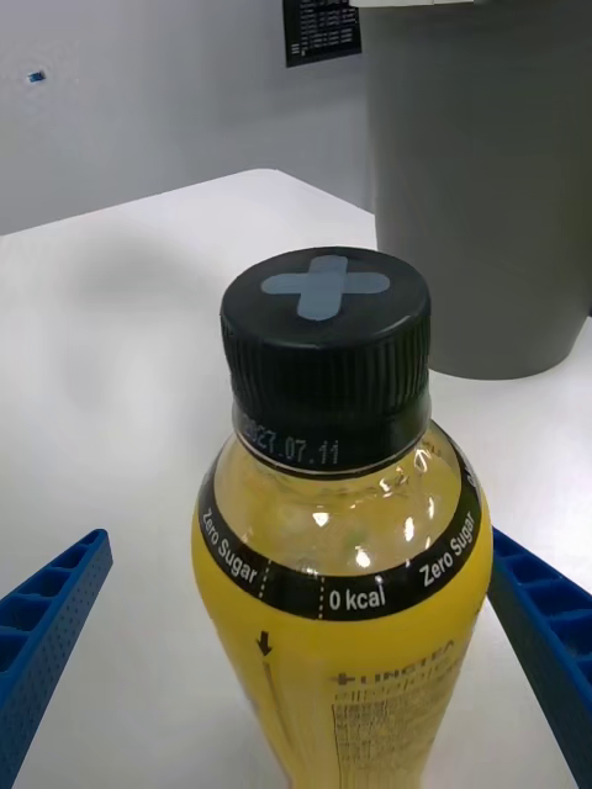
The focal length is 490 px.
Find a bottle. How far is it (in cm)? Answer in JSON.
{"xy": [344, 562], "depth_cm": 7.7}
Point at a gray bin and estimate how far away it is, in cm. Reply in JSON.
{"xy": [484, 149], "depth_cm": 25.2}
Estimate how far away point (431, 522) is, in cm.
8.1
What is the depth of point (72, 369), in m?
0.422
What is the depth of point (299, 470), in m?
0.074
